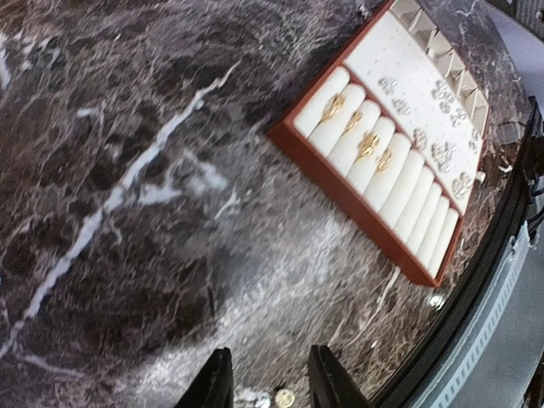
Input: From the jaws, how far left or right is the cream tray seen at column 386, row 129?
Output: 2.8 inches right to line up with the cream tray.
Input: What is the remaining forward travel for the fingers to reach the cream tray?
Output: About 4.2 inches along the axis.
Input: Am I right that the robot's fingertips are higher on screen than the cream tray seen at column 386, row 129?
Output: No.
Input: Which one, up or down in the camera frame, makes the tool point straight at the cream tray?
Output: Direction: up.
